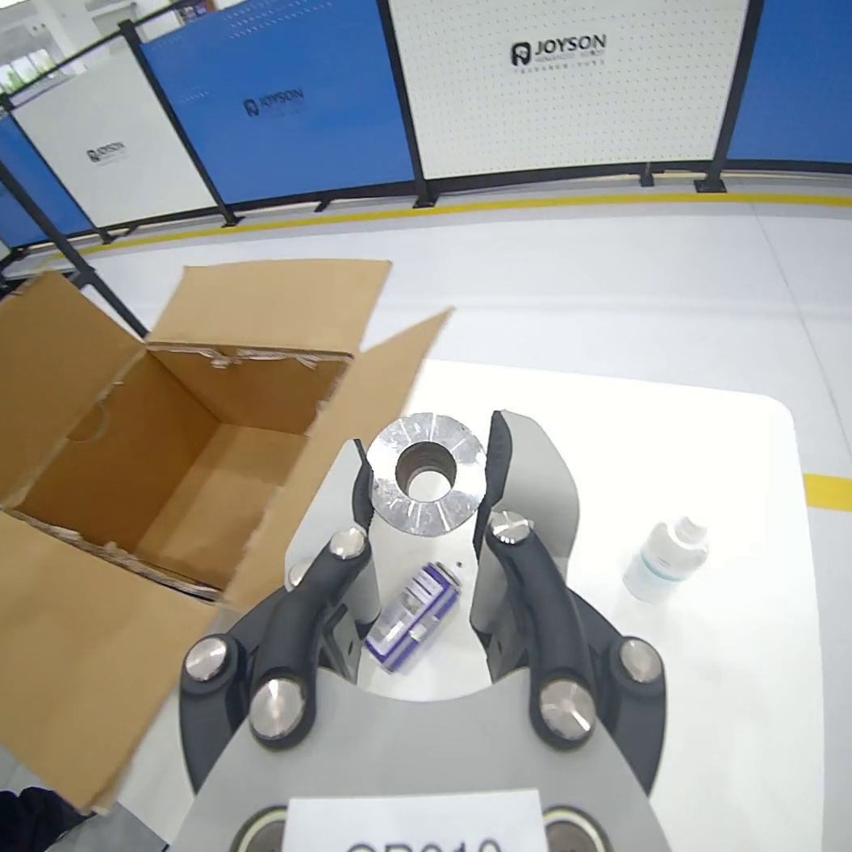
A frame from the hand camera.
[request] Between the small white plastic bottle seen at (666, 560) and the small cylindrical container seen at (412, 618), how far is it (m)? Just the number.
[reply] 0.205
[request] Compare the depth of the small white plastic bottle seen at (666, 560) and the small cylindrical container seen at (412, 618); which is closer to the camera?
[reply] small white plastic bottle
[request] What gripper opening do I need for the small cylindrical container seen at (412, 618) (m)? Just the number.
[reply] 0.044
